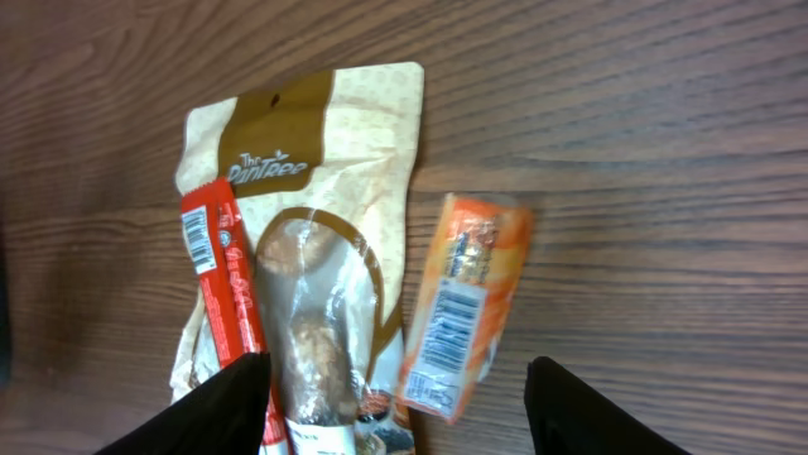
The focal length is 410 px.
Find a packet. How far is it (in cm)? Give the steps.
Position in the image: (481, 240)
Opposite edges: (428, 412), (494, 199)
Size in the image = √((494 − 428)² + (412 − 199)²) = 223 px
Physical size ≈ 7.4 cm
Distance from the camera = focal length × physical size / size in the image = 410 × 7.4 / 223 = 13.6 cm
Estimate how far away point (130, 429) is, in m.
0.277
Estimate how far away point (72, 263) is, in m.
0.301
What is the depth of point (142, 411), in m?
0.272
